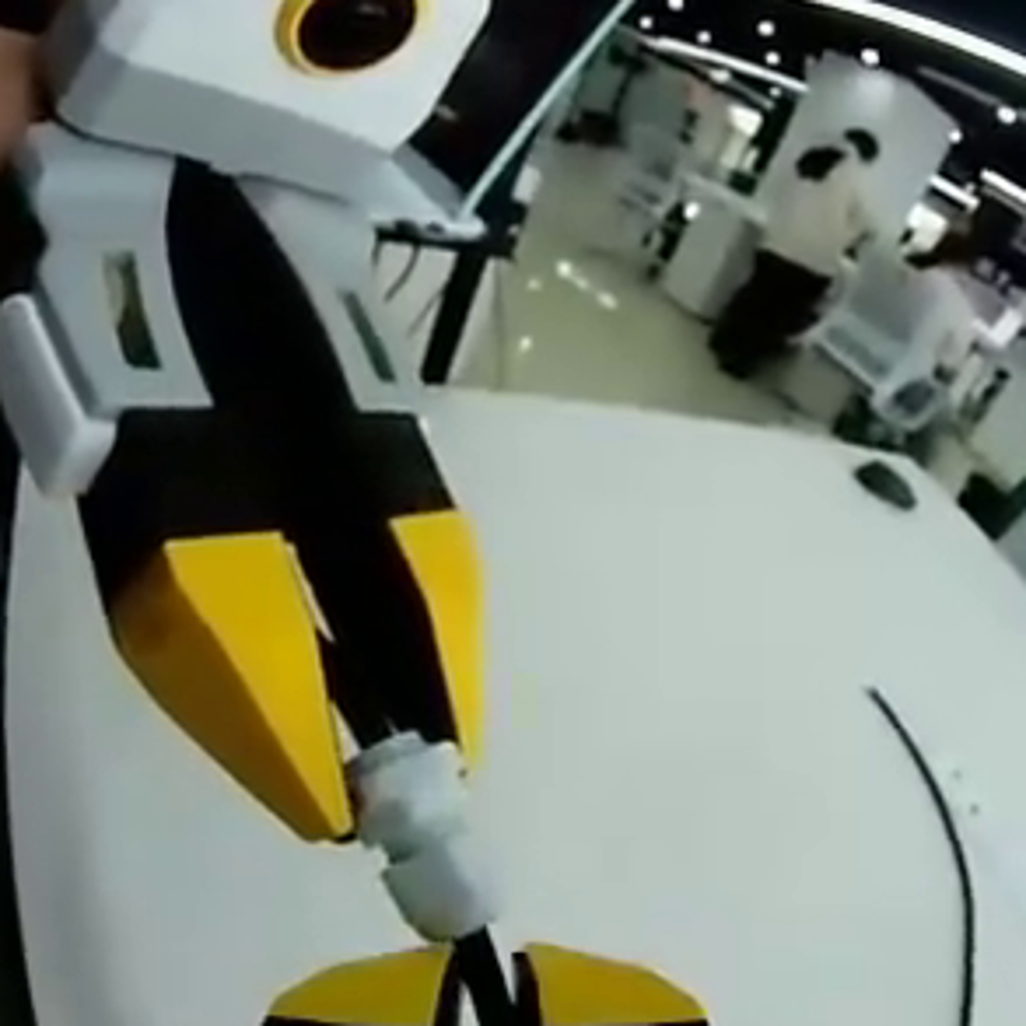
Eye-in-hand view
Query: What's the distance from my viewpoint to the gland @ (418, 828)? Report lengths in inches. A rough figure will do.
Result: 4 inches
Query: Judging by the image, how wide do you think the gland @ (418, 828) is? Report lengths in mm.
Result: 15 millimetres
